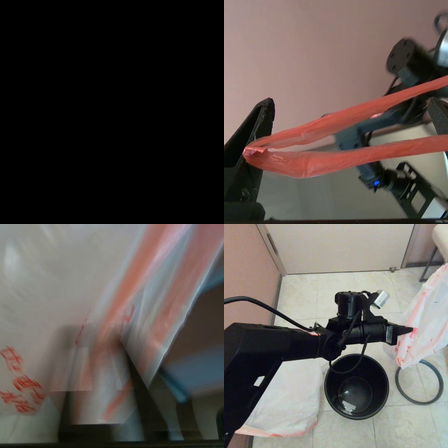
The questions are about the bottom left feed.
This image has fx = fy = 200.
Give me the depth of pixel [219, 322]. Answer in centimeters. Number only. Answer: 98.2
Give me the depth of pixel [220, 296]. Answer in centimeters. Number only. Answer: 90.2
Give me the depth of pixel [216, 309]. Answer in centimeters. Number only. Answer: 94.3
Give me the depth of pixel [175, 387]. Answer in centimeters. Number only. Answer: 132.2
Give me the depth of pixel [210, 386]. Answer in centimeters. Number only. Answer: 123.5
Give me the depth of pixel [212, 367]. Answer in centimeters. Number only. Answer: 116.6
